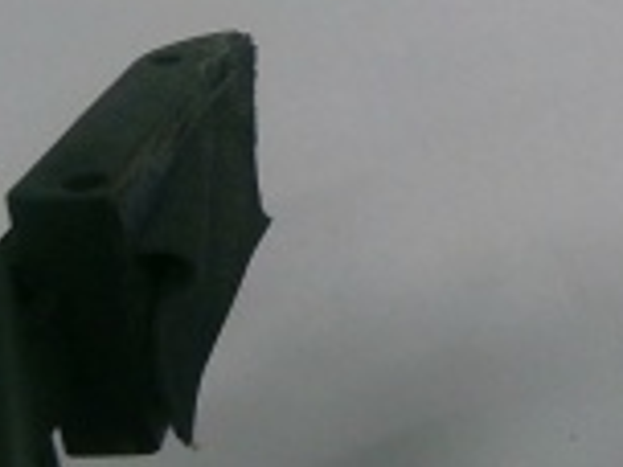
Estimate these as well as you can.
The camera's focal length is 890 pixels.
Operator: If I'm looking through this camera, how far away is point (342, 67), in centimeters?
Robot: approx. 17.6 cm
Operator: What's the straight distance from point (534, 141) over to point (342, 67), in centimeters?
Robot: approx. 4.1 cm
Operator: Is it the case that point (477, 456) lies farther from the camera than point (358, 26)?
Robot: no
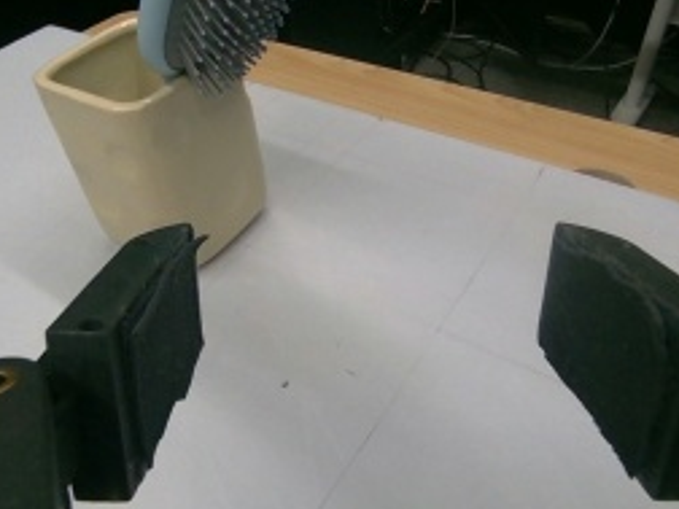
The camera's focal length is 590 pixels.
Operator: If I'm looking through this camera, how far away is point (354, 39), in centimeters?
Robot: approx. 170.1 cm
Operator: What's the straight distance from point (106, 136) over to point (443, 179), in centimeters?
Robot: approx. 20.1 cm
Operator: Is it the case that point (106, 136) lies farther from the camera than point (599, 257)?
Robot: yes
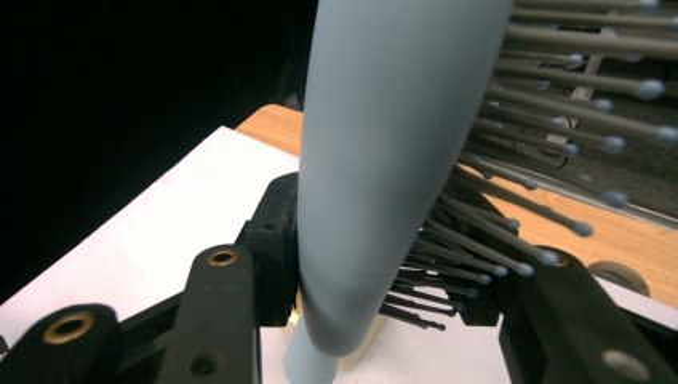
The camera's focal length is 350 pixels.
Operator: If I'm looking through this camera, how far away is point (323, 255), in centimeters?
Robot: approx. 7.2 cm
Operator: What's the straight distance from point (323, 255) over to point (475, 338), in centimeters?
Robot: approx. 27.3 cm
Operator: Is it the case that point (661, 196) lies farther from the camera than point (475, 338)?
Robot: yes
